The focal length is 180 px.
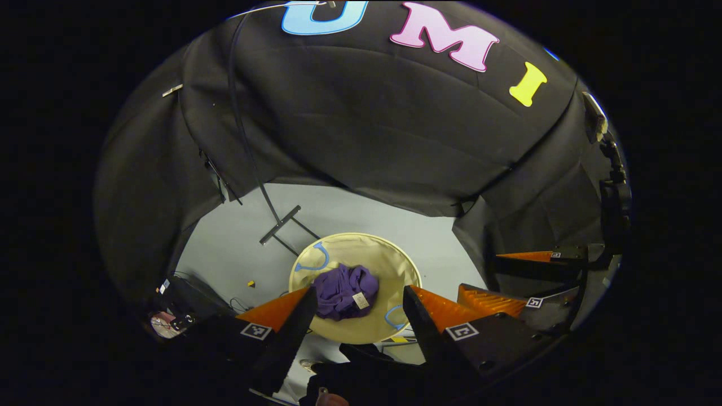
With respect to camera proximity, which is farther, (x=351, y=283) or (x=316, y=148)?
(x=316, y=148)

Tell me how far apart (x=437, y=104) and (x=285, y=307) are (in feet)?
2.558

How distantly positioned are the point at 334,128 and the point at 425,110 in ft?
1.267

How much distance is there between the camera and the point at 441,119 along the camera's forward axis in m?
0.605

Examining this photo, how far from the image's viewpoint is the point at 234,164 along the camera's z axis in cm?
82.8

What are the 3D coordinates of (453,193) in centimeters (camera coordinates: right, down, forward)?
(55.6, -8.7, 98.7)

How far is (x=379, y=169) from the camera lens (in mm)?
893

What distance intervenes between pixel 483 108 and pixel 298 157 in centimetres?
91.8

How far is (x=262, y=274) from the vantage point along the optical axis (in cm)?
71.9

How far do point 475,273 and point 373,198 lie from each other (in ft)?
2.732

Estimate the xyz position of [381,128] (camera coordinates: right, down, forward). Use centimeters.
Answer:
(8.6, -36.5, 68.8)

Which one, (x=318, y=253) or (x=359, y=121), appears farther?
(x=359, y=121)

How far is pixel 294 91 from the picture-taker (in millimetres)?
538

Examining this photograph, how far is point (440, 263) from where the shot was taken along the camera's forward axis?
878mm

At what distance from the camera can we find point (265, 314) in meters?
0.087

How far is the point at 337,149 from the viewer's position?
0.805 meters

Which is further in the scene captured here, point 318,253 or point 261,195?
point 261,195
